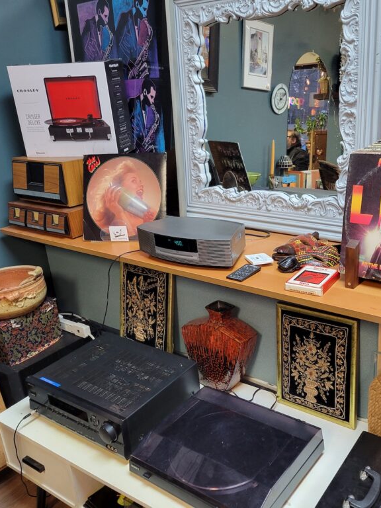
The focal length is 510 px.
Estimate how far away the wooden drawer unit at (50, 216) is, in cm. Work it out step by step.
Edge pixels: (8, 215), (83, 223)
Real span: about 30.8 cm
Span in the image = sqrt((83 - 8)^2 + (223 - 215)^2) = 75 px
Distance from the camera = focal length * real span / span in the image = 510 * 30.8 / 75 = 209.4 cm
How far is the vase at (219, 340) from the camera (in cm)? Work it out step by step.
Edge pixels: (185, 323), (237, 383)
Real span: about 26.7 cm
Span in the image = sqrt((237 - 185)^2 + (383 - 323)^2) = 79 px
Distance from the camera = focal length * real span / span in the image = 510 * 26.7 / 79 = 172.4 cm
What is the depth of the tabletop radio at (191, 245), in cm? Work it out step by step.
Edge pixels: (137, 236), (245, 245)
Real span: about 34.4 cm
Span in the image = sqrt((245 - 137)^2 + (245 - 236)^2) = 108 px
Distance from the camera = focal length * real span / span in the image = 510 * 34.4 / 108 = 162.4 cm
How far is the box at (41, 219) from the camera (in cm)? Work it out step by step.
Edge pixels: (8, 214), (83, 223)
Real span: about 30.7 cm
Span in the image = sqrt((83 - 8)^2 + (223 - 214)^2) = 76 px
Distance from the camera = focal length * real span / span in the image = 510 * 30.7 / 76 = 206.0 cm
